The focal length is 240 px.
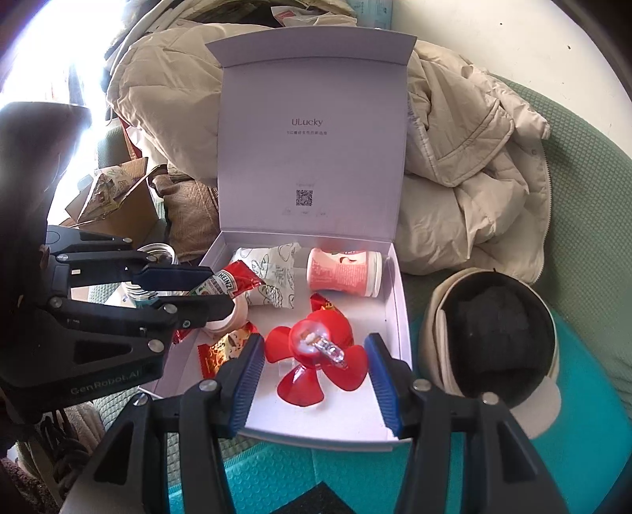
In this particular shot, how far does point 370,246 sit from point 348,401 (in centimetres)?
17.8

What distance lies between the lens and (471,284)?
25.4 centimetres

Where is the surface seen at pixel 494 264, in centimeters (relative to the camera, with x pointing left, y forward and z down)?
(-26.1, 28.0, -1.3)

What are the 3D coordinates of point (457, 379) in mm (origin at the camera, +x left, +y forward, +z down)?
(-126, 171, 93)

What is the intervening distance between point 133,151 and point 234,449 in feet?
3.072

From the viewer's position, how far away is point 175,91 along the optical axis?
204mm

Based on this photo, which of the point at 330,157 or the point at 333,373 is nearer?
the point at 333,373

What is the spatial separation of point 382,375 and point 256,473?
6.71 inches

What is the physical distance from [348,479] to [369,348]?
151 mm

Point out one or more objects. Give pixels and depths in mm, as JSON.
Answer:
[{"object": "beige cap", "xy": [493, 336], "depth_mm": 175}, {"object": "small red fan propeller", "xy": [300, 388], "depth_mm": 103}, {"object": "pink bottle", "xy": [344, 270], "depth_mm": 263}, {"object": "white patterned pouch", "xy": [272, 273], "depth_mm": 260}, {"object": "beige jacket", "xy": [474, 157], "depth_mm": 265}, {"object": "box lid", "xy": [312, 138], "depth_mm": 241}]

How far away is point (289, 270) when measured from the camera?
27.9 centimetres

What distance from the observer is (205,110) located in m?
0.227

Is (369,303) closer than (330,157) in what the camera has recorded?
No

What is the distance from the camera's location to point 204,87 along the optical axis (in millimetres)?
227

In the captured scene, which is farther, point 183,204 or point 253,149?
point 183,204

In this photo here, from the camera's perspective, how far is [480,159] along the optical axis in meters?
0.262

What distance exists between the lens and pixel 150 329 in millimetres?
92

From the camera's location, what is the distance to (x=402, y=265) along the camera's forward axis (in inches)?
11.93
